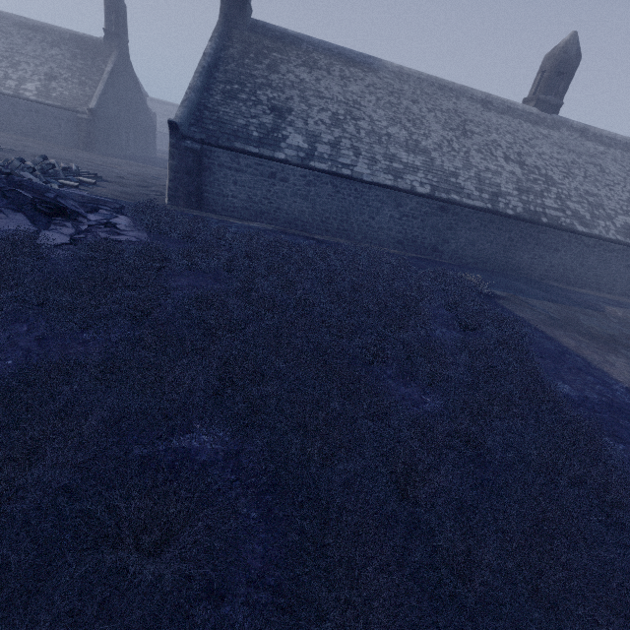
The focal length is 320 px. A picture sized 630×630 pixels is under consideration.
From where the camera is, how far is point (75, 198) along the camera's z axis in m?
9.92

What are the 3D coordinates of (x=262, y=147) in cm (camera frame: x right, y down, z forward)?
(-229, -731, 1373)

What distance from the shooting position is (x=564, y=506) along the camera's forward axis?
118 inches

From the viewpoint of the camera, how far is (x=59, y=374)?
3244mm

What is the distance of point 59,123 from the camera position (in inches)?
1014

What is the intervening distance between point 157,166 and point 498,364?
102 ft

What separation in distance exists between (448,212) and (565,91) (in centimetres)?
1304

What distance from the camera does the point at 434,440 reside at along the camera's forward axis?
3664mm

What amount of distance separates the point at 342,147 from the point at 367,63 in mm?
7010

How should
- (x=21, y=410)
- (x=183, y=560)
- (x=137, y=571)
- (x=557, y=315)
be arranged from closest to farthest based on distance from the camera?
(x=137, y=571) → (x=183, y=560) → (x=21, y=410) → (x=557, y=315)

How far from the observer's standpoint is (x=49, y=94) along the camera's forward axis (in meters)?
25.3

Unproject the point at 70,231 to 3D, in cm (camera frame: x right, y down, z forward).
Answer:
(-606, -206, 780)

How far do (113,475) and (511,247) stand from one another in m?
19.1

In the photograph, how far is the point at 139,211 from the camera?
10.9 meters

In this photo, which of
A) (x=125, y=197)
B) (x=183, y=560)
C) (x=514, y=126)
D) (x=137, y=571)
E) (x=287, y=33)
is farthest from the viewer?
(x=514, y=126)

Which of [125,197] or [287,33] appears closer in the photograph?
[125,197]

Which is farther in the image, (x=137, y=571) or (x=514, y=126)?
(x=514, y=126)

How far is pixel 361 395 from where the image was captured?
407 centimetres

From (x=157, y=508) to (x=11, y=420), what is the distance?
4.98ft

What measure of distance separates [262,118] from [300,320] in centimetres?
1278

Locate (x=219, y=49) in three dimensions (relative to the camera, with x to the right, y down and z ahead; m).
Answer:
(-4.63, -12.80, 15.20)

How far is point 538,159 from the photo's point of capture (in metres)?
18.0

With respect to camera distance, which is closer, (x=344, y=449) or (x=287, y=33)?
(x=344, y=449)
